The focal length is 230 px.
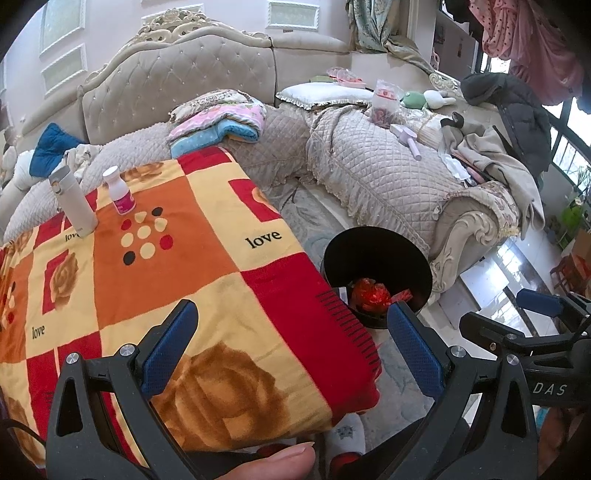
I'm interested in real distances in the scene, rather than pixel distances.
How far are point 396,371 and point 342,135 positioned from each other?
107.9 centimetres

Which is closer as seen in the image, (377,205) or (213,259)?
(213,259)

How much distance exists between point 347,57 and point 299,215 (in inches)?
64.99

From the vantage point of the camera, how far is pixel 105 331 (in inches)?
9.40

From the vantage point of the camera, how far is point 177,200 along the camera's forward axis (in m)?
0.439

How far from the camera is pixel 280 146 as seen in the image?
1.163m

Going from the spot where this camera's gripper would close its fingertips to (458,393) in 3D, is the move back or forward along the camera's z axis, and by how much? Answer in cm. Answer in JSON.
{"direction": "back", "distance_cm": 8.5}

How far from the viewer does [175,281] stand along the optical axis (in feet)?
1.015

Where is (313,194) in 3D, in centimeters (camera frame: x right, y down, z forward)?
(12.5, -27.8, 130.9)

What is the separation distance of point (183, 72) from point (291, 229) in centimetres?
129.0

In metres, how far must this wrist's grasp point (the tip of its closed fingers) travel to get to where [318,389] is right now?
0.164

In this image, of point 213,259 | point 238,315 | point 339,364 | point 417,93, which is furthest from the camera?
point 417,93

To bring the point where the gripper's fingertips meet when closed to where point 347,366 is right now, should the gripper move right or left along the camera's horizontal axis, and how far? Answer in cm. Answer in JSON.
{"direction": "right", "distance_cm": 6.7}

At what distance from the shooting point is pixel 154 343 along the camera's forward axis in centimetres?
7.5

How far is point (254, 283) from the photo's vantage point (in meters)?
0.311

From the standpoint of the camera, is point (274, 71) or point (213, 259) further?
point (274, 71)

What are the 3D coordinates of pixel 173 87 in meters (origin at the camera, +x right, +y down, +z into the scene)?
(-0.797, -1.035, 1.117)

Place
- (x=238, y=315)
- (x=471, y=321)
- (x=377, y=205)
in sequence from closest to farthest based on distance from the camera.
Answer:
(x=471, y=321) → (x=238, y=315) → (x=377, y=205)

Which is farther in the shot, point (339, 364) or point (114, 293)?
point (114, 293)

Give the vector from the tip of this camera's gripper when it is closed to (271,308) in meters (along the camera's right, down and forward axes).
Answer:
(-0.027, 0.052, 0.157)

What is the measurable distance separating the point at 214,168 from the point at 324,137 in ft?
2.610

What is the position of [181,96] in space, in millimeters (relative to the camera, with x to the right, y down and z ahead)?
(-752, -991, 1190)

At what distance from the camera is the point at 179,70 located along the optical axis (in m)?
1.055

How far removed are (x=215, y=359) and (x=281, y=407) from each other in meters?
0.096

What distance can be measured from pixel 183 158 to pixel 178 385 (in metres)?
0.583

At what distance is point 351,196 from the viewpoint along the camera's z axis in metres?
1.060

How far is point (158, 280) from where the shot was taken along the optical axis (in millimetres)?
308
